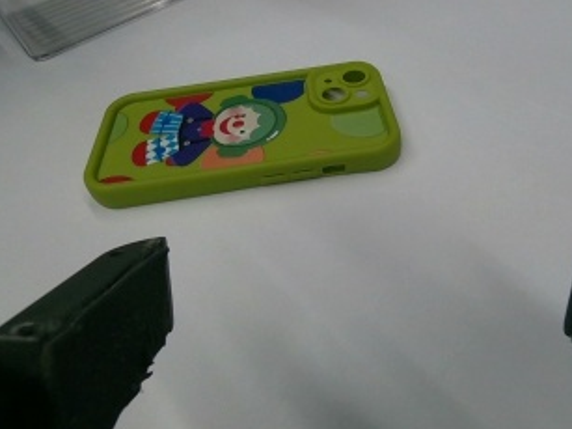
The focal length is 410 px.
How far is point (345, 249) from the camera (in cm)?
16.9
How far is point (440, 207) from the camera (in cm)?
17.7
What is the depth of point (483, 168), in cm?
18.9
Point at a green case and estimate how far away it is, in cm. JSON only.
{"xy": [200, 140], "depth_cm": 20.2}
